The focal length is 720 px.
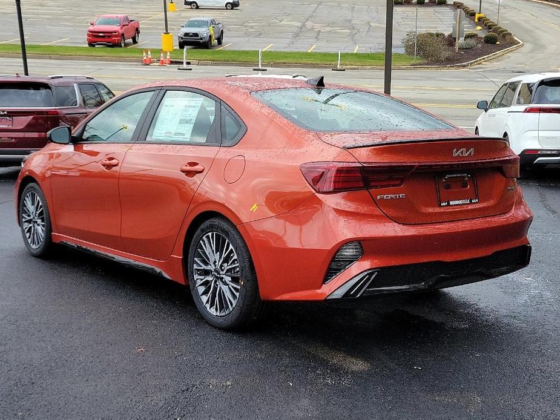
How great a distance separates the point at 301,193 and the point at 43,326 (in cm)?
207

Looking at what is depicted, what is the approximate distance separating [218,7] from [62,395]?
236 ft

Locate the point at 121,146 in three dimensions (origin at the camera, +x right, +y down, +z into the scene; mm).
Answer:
(-1231, -493, 5598)

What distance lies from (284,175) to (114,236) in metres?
1.98

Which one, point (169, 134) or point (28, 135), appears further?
point (28, 135)

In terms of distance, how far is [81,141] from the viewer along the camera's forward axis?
6137 millimetres

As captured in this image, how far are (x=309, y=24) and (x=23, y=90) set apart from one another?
163 feet

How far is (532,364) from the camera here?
4219 mm

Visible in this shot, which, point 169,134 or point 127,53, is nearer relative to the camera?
point 169,134

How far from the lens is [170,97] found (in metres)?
5.37

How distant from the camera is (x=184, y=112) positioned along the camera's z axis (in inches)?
206

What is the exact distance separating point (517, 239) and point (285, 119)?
5.56 ft

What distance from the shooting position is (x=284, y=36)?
51.9m

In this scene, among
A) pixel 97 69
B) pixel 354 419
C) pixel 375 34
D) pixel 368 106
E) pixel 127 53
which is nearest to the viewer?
pixel 354 419

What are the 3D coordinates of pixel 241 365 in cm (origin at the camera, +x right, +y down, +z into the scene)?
(-23, 91, 419)

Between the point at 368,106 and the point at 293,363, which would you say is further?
the point at 368,106

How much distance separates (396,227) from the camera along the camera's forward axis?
411cm

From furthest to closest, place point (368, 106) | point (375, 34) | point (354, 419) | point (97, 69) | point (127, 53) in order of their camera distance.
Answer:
1. point (375, 34)
2. point (127, 53)
3. point (97, 69)
4. point (368, 106)
5. point (354, 419)

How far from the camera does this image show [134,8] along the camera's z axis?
69875mm

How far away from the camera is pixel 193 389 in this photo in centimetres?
387

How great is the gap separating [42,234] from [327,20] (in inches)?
2294

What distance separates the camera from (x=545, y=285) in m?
5.87

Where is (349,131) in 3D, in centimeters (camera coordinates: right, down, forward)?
(44, -50, 458)
